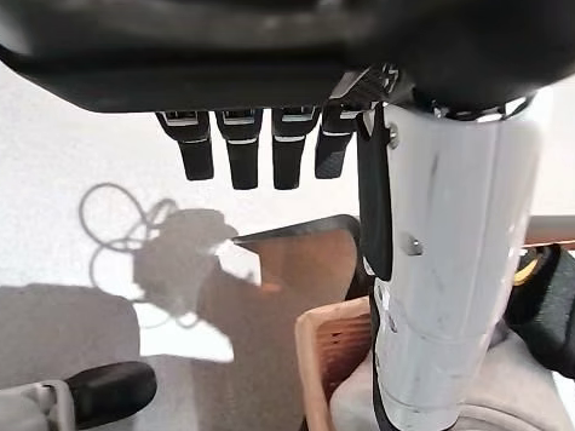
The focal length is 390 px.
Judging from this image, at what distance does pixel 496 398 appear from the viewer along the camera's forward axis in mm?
142

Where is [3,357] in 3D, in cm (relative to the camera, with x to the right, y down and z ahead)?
(-31.7, 15.9, 41.9)

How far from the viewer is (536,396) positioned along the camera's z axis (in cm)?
14.6

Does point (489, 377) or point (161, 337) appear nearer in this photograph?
point (489, 377)

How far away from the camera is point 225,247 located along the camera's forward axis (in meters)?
0.540

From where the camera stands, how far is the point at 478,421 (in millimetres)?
137

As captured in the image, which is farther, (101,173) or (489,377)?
(101,173)

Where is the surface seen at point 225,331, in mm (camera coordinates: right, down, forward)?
(-81, 151, 509)

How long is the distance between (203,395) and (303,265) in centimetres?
21.6

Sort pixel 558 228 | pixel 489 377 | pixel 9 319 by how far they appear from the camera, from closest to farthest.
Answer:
pixel 489 377 < pixel 558 228 < pixel 9 319

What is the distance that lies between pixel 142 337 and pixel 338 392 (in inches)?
13.88

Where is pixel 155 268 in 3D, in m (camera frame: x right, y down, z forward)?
(-0.172, 0.068, 0.500)

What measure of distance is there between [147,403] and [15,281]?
0.210 metres

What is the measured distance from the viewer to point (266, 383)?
0.510 meters

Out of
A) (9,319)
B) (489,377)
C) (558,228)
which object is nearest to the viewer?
(489,377)

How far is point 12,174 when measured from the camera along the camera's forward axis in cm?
46.9

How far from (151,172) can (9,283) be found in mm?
217

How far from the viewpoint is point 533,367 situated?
16.4cm

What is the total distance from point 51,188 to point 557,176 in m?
0.885

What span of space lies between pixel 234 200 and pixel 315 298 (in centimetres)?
18.3

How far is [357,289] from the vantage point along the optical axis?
23.8 cm

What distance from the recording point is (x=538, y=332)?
0.162 meters
